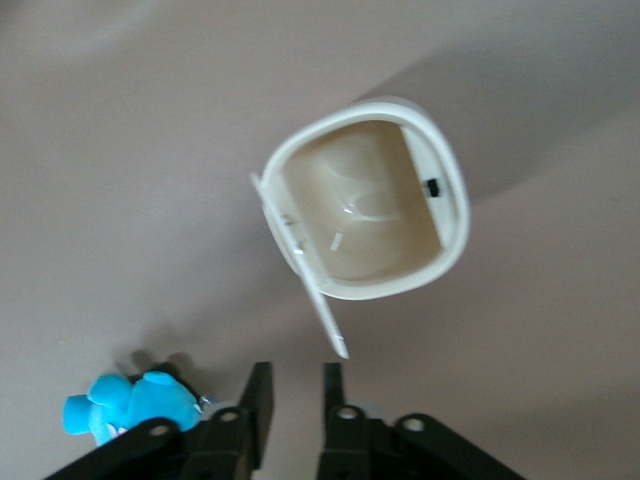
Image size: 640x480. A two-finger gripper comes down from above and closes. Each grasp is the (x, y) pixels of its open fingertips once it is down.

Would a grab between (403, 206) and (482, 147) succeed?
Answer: Yes

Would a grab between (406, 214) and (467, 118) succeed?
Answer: Yes

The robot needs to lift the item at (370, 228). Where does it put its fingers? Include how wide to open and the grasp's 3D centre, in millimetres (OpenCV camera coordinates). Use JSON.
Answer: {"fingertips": [[250, 157], [342, 202]], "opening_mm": 74, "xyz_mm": [-21, -44, 280]}

